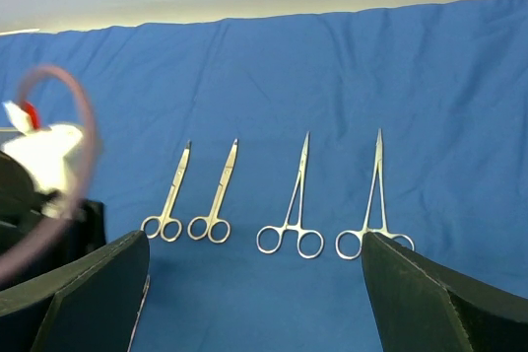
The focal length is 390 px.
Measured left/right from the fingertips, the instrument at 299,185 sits 0.054 metres right.
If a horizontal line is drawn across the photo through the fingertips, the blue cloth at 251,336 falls below it.
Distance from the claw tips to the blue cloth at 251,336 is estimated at 0.260 metres.
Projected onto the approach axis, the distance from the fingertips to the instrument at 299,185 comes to 0.202 metres.
